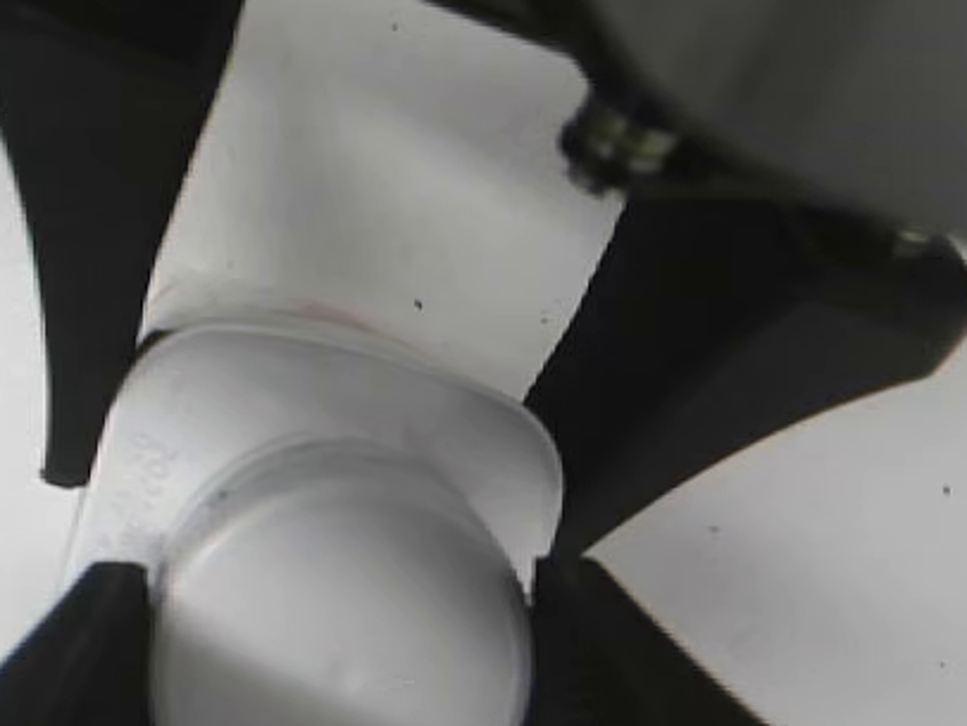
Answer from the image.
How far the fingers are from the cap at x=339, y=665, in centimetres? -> 0.4
